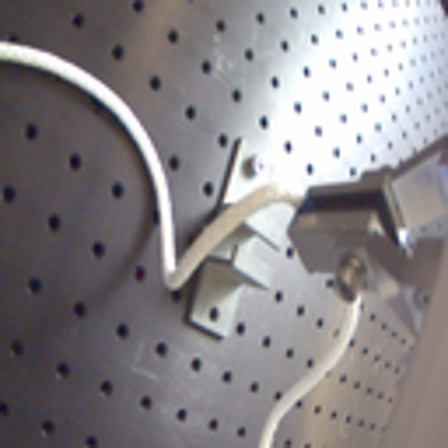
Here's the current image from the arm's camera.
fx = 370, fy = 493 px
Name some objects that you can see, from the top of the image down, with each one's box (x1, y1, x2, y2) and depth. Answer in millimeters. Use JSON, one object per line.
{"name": "white cable", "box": [0, 42, 301, 290], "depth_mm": 153}
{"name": "gray metal bracket", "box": [189, 140, 287, 336], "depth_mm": 216}

